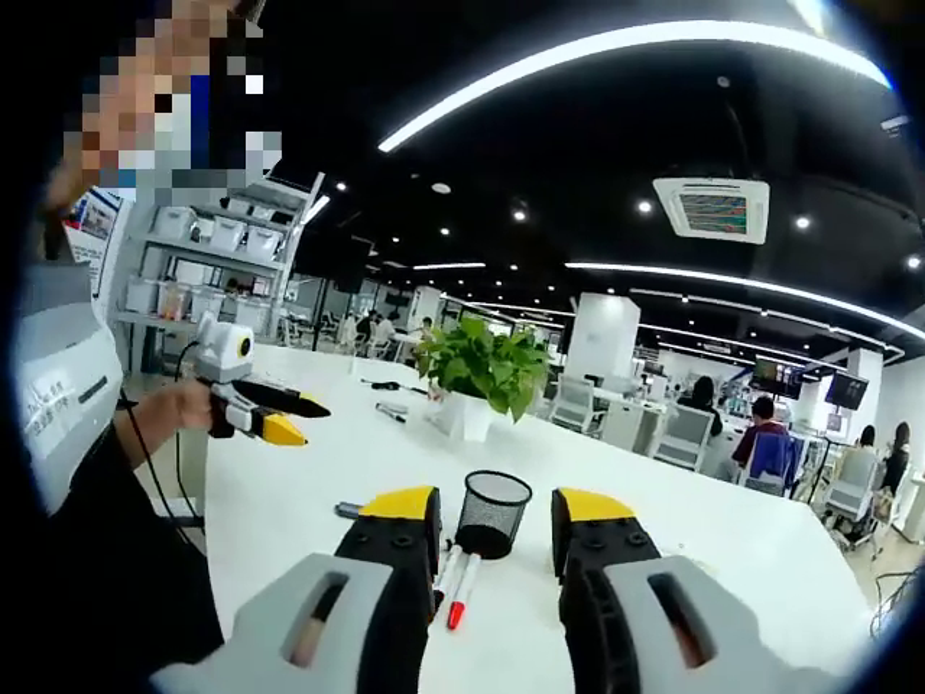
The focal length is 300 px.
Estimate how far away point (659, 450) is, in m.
2.349
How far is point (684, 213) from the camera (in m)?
2.012
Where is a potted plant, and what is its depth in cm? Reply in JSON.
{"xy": [483, 372], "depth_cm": 75.6}
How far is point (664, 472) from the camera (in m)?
0.825
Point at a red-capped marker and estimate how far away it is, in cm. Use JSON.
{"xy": [464, 592], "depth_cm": 25.9}
